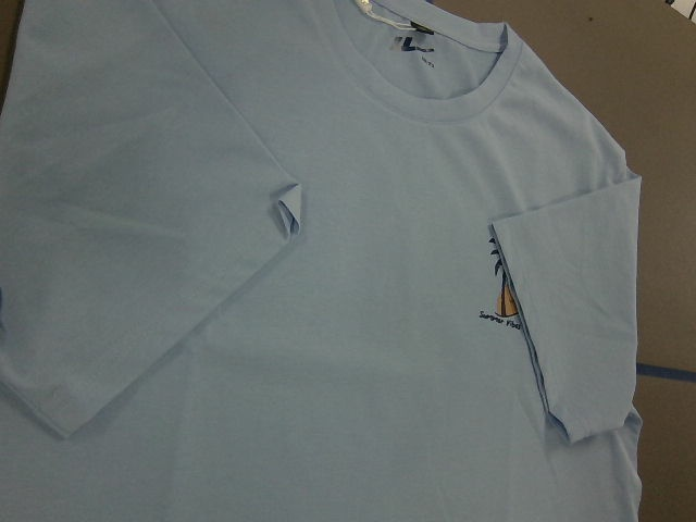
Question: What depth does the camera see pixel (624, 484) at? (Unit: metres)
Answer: About 0.419 metres from the camera.

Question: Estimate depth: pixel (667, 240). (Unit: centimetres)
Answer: It's roughly 49.4 centimetres from the lens.

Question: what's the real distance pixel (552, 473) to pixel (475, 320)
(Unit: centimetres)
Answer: It's about 13.5 centimetres.

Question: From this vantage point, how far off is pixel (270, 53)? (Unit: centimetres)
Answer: Estimated at 31.8 centimetres.

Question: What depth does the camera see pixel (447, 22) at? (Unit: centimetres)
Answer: Maybe 39.2 centimetres.

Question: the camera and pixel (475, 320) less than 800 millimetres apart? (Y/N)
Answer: Y

